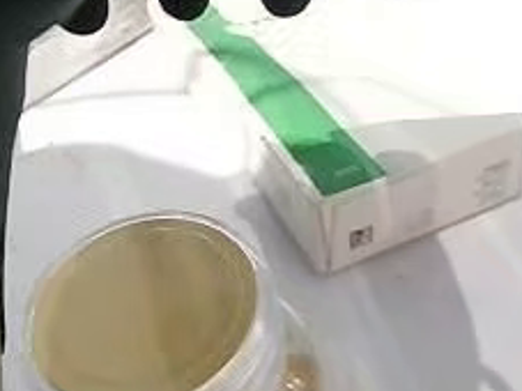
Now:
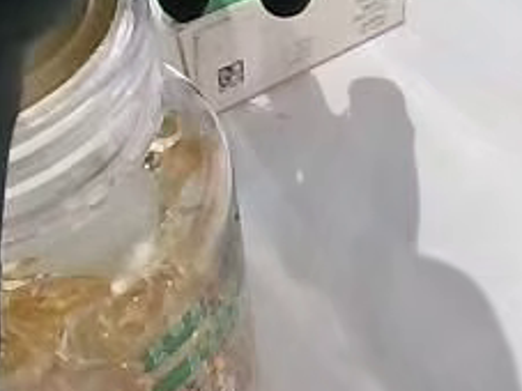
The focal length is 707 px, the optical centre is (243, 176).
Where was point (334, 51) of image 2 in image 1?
[454, 219]
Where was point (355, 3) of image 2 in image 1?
[475, 180]
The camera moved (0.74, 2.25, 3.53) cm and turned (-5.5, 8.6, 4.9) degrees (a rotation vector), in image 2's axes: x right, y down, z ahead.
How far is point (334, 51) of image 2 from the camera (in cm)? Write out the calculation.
Match in image 1: (454, 219)
Lens distortion: small
Without the rotation = (454, 219) rotated by (5.5, -8.6, -4.9) degrees = (343, 138)
Disparity in y = 138 - 51 = 87 px
Pixels from centre = 138 - 176 = -38 px
Depth = (focal length * move down - pixels from centre * move ahead) / disparity = (707 * 2.25 - (-38) * 3.53) / 87 = (1590.75 - (-134.14)) / 87 = 1724.89 / 87 = 19.8 cm
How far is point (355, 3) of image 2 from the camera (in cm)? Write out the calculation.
Match in image 1: (475, 180)
Lens distortion: small
Without the rotation = (475, 180) rotated by (5.5, -8.6, -4.9) degrees = (360, 98)
Disparity in y = 98 - 3 = 95 px
Pixels from centre = 98 - 176 = -78 px
Depth = (focal length * move down - pixels from centre * move ahead) / disparity = (707 * 2.25 - (-78) * 3.53) / 95 = (1590.75 - (-275.34)) / 95 = 1866.09 / 95 = 19.6 cm
